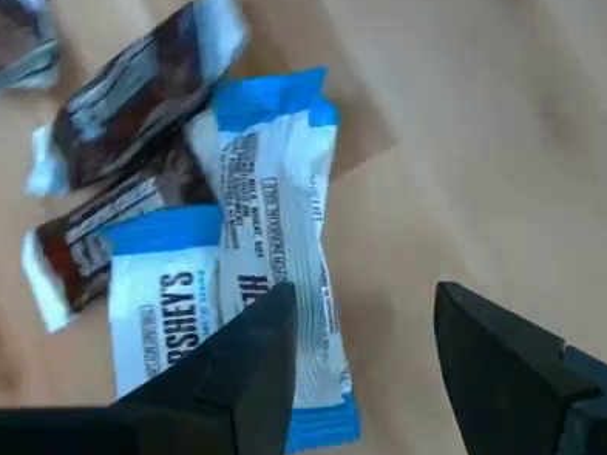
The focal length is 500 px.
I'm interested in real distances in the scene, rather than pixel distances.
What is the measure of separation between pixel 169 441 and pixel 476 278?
9.4cm

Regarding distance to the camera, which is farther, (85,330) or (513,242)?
(85,330)

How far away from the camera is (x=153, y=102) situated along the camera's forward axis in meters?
0.131

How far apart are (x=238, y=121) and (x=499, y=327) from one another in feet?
0.263

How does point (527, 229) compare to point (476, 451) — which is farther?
point (527, 229)

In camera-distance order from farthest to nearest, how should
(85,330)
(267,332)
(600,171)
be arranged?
1. (85,330)
2. (600,171)
3. (267,332)

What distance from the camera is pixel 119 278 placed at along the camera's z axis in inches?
5.48

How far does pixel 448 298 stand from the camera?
95mm

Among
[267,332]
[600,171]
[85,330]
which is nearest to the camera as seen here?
[267,332]

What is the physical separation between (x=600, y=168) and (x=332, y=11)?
0.075 meters

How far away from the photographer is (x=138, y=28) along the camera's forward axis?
146 millimetres

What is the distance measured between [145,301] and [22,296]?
5.9 centimetres

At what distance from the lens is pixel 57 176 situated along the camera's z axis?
0.477 ft

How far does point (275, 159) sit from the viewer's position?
0.392ft

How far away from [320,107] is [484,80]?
0.128ft

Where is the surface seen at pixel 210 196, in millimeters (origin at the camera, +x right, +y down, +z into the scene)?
(-24, -8, 133)

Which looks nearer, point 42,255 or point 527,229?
point 527,229

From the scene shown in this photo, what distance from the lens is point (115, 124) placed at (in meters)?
0.136

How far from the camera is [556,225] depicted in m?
0.112

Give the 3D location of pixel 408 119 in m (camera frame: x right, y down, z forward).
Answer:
(0.026, -0.027, 0.122)

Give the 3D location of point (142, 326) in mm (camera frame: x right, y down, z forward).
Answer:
(-42, 26, 135)

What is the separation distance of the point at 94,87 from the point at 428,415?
0.405 ft

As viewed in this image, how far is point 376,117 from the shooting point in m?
0.124
